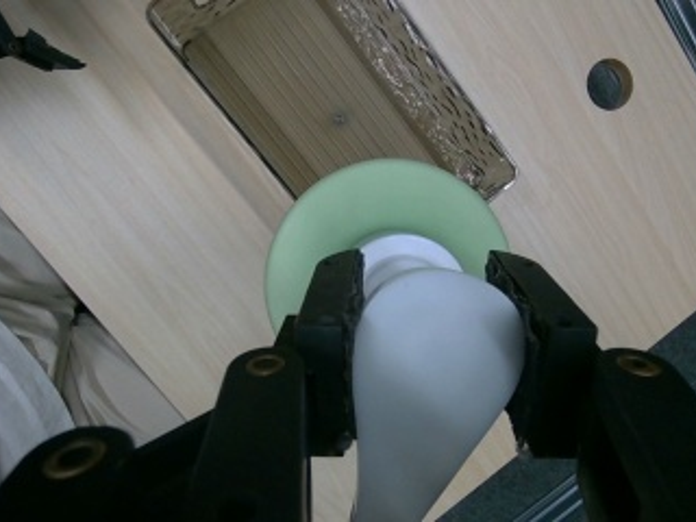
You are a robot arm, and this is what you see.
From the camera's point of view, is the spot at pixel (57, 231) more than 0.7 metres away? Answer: No.
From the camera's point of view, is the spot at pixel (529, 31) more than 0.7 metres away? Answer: No.
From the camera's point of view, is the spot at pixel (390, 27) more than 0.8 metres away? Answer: No.
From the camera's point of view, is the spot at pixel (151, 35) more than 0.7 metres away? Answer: No.
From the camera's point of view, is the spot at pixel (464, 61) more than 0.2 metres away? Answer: Yes.
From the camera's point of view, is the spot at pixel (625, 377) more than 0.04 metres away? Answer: Yes.
